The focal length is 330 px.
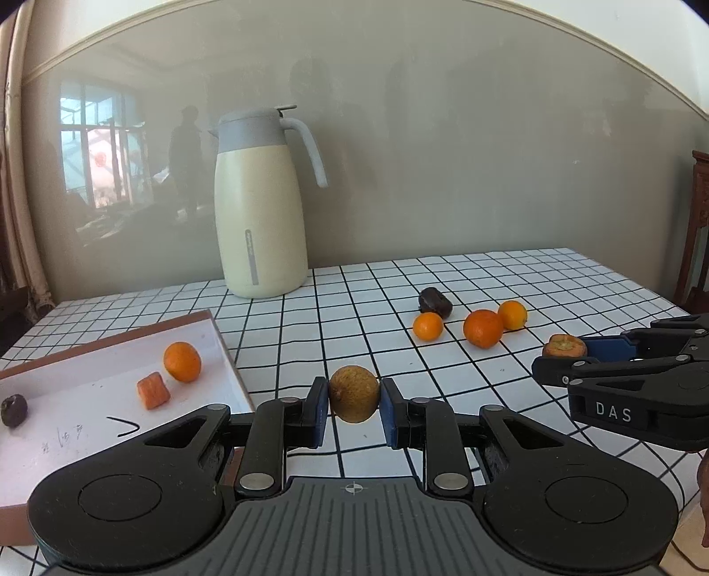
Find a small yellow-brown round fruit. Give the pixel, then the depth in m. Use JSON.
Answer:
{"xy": [354, 393], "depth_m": 0.135}

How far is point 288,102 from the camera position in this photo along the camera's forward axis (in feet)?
1.575

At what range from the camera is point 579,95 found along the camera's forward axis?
51.7 cm

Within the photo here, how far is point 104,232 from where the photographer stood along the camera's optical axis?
1.675ft

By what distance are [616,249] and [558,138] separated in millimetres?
372

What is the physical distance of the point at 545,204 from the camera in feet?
2.025

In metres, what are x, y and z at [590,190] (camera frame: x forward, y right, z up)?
(0.616, 0.566, 0.280)

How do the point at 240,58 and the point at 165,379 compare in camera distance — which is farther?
the point at 240,58

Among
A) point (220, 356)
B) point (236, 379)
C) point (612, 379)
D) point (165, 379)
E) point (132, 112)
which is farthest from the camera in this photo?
point (132, 112)

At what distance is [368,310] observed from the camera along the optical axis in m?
0.424

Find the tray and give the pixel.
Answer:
(217, 343)

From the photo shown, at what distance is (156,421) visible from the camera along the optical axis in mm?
241

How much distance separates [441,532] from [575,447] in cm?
4.4

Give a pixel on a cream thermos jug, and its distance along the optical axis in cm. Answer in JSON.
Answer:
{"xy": [259, 208], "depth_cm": 41.8}

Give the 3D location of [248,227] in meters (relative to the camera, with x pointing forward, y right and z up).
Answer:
(0.422, -0.142, 0.105)

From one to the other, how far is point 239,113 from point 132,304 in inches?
14.00

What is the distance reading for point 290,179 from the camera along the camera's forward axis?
0.438 meters

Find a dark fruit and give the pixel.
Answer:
(13, 410)

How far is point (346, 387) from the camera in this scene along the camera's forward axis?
5.38 inches

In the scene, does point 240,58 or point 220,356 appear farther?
point 240,58

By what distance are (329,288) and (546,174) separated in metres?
0.528
